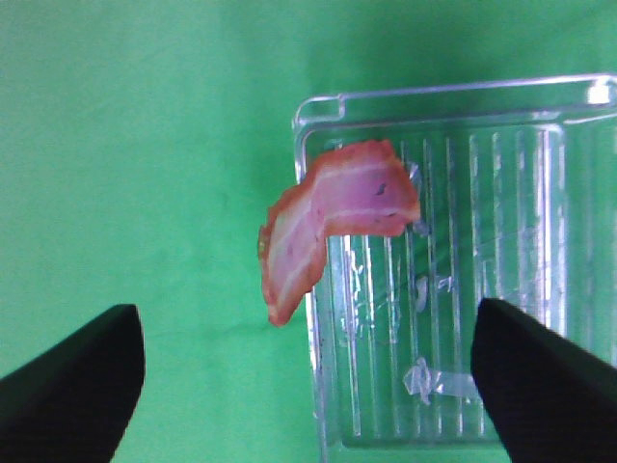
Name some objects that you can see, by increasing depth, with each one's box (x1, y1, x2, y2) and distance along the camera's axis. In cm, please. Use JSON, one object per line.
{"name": "clear plastic tray", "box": [294, 74, 617, 462], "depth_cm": 23.6}
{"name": "pink meat slice", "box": [258, 140, 420, 326], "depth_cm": 23.9}

